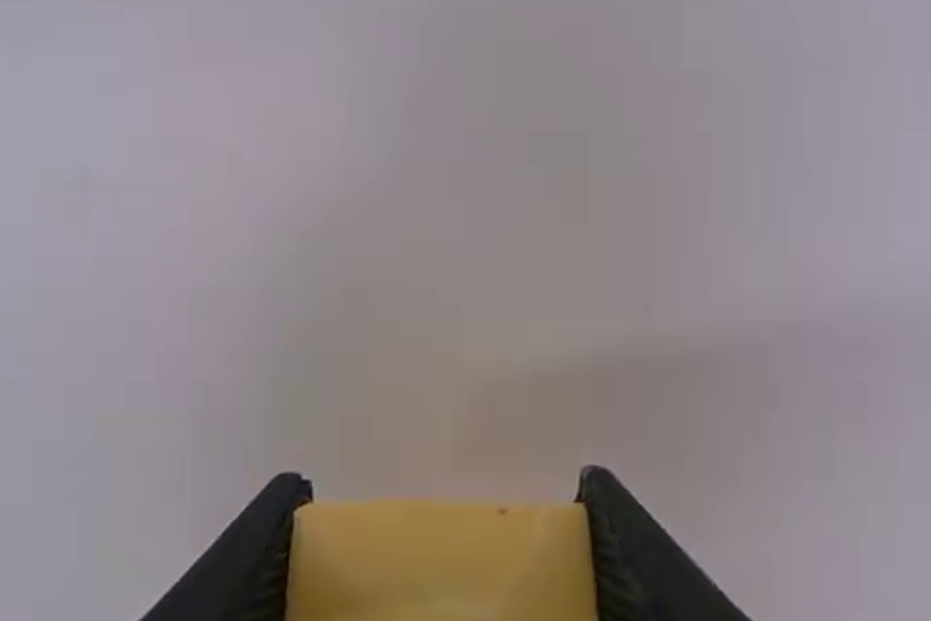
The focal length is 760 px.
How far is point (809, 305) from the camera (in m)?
0.111
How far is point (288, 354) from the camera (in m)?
0.115
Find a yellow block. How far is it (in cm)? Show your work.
Pixel: (410, 594)
Endpoints: (288, 596), (594, 596)
Span in the image = 594 − 288 = 306 px
Real span ≈ 3.1 cm
Distance from the camera = focal length × real span / span in the image = 760 × 3.1 / 306 = 7.7 cm
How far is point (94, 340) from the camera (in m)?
0.115
